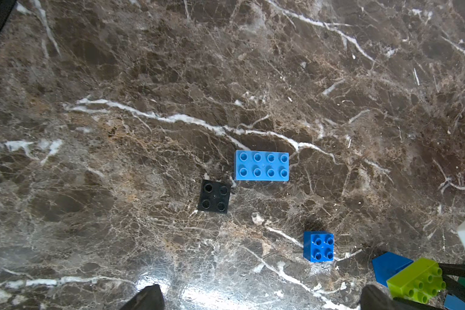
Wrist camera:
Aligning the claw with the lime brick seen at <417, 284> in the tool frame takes 181 mm to the right and 113 mm down.
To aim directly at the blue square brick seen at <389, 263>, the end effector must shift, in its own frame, down.
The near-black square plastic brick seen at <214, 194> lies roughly 138 mm from the fingertips.
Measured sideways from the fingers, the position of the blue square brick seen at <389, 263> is 177 mm to the right.
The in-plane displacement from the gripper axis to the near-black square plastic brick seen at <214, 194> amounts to 48 mm to the left and 23 mm down.
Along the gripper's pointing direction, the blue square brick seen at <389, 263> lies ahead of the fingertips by 135 mm.
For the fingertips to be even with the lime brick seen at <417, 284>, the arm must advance 94 mm.
